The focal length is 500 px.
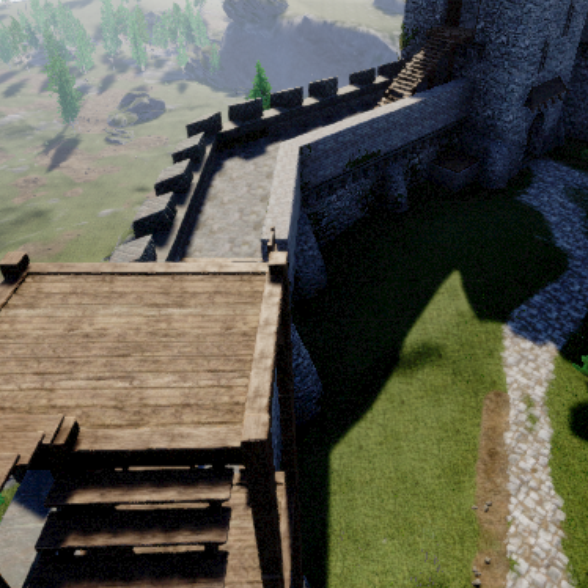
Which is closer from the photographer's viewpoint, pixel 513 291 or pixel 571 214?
pixel 513 291

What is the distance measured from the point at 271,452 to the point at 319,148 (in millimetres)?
21671

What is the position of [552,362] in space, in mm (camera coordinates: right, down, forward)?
(11612, 3023, 21646)

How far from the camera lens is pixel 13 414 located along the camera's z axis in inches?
243

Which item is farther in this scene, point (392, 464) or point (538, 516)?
point (392, 464)

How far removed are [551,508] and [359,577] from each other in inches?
268

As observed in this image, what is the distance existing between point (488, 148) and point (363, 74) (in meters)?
10.4

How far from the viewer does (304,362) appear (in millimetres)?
21472

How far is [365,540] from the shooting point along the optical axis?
726 inches

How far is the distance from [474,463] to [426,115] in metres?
21.2

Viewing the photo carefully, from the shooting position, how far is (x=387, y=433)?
71.5ft

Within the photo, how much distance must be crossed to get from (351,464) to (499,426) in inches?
241

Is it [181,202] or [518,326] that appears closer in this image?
[181,202]

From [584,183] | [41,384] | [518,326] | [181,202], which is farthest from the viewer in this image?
[584,183]

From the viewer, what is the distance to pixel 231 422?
5907mm

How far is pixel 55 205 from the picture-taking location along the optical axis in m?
78.1

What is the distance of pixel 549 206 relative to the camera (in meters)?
31.8

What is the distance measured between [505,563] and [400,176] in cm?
2188

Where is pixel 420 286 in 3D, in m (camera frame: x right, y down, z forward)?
(7.02, -0.45, 26.96)

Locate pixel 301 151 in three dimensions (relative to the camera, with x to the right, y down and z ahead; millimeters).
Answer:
(440, -7155, 24580)

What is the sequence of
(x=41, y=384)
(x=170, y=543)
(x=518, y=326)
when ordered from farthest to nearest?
1. (x=518, y=326)
2. (x=41, y=384)
3. (x=170, y=543)

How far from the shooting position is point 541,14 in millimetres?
28376

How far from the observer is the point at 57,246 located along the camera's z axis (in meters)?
68.0
